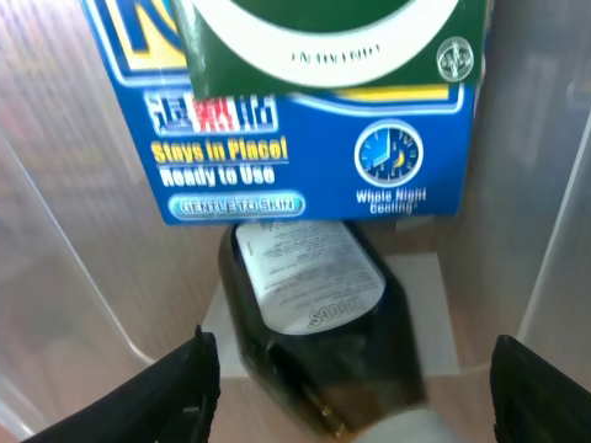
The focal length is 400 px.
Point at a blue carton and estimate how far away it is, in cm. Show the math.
Location: (351, 153)
Edge pixels: (123, 111), (473, 111)
Size in the image = 473 − 123 = 350 px
Physical size ≈ 10.2 cm
Distance from the camera = focal length × physical size / size in the image = 400 × 10.2 / 350 = 11.7 cm
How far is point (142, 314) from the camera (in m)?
0.22
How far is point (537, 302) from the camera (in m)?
0.21
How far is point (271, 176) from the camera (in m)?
0.13
